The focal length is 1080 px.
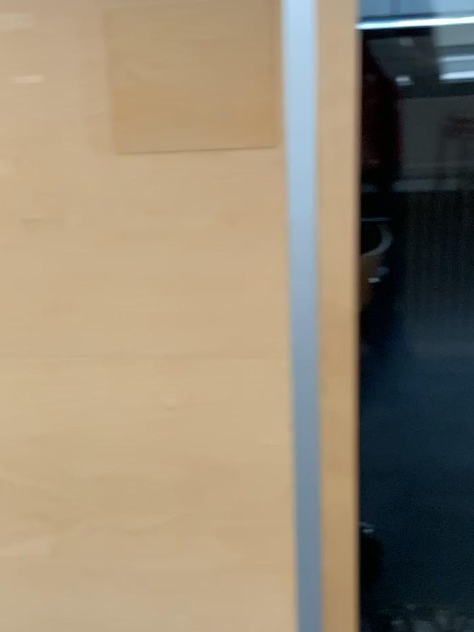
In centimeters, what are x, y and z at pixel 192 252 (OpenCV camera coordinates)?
(-6, -8, 146)

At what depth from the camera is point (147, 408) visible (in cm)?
154

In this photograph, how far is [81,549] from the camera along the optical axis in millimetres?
1619

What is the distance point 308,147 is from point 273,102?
0.09m

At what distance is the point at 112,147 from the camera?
143cm

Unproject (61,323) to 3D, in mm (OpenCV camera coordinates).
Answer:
(-247, 10, 1512)

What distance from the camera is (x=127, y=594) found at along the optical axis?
64.4 inches

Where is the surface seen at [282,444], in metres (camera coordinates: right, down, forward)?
(0.06, 0.18, 1.53)

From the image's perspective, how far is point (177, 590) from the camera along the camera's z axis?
163 cm

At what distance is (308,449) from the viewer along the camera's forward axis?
1.57 metres

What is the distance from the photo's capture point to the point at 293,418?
1512 mm

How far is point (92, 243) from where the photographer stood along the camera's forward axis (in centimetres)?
147

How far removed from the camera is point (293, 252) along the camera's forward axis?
145cm
